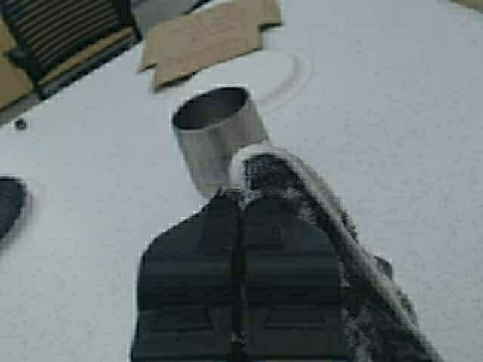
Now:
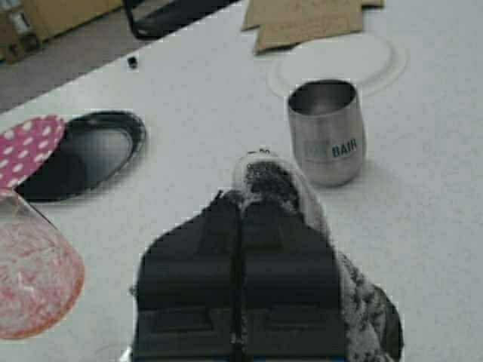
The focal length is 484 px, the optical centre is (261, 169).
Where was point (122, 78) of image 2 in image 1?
[8, 143]
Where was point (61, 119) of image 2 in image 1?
out of view
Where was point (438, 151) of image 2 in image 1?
[359, 151]
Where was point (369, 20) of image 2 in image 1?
[267, 38]
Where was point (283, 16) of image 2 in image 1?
[180, 50]
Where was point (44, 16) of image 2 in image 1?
out of view
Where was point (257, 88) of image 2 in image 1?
[156, 125]
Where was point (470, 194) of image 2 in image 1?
[403, 190]
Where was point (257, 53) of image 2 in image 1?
[155, 89]
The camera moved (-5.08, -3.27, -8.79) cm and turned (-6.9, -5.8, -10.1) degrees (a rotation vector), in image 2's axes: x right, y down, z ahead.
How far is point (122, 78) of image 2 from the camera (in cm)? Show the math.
In image 1: (8, 143)
Lens distortion: small
With the camera's turn undone = (8, 143) rotated by (6.9, 5.8, 10.1) degrees = (76, 48)
Parallax in x = 76 - 122 = -46 px
Pixels from centre = 76 - 261 = -185 px
Depth = (focal length × move right - pixels from centre × move ahead) / parallax = (484 × (-5.08) - (-185) × (-8.79)) / (-46) = (-2458.72 - 1626.15) / (-46) = -4084.87 / (-46) = 88.8 cm
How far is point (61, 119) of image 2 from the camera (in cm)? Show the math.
In image 1: out of view, so can't triangulate
Depth by eye ≈ 74.6 cm
